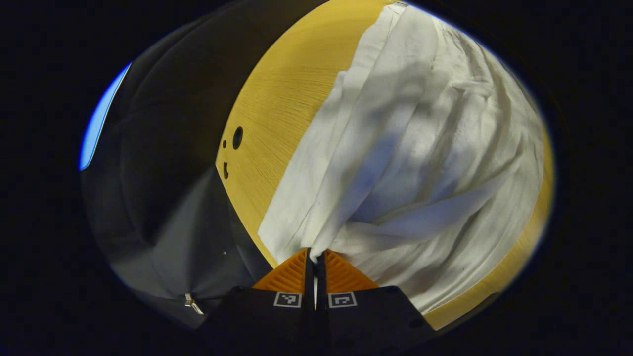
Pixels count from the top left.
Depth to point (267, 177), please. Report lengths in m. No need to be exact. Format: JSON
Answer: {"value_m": 0.24}
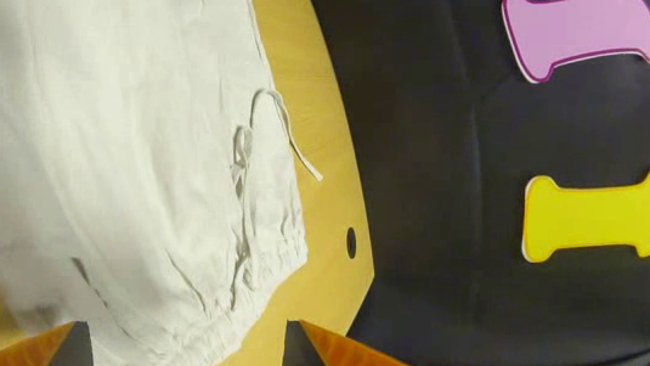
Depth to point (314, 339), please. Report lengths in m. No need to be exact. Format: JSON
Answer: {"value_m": 0.14}
